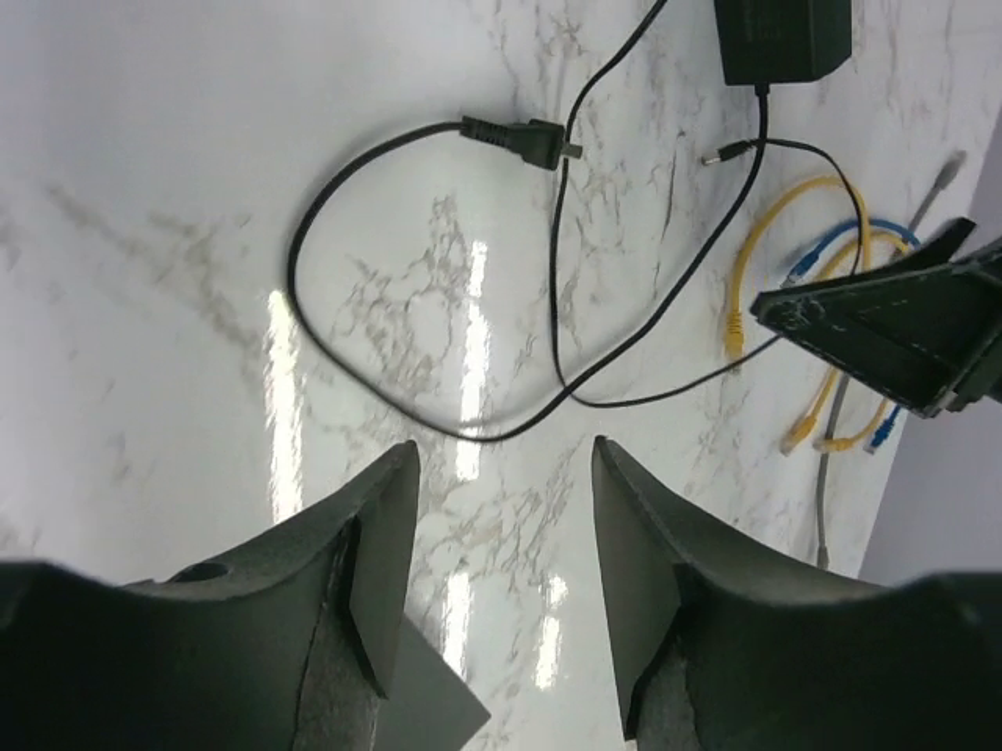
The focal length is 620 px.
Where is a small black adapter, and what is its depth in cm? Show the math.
Position in the image: (774, 39)
Edges: (720, 43), (850, 43)
Apparent span = 850 - 720 = 130 px
Actual span ≈ 6.6 cm
Depth = focal length × actual span / apparent span = 620 × 6.6 / 130 = 31.5 cm
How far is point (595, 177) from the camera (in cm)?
32.0
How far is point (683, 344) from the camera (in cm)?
41.1
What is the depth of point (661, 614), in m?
0.08
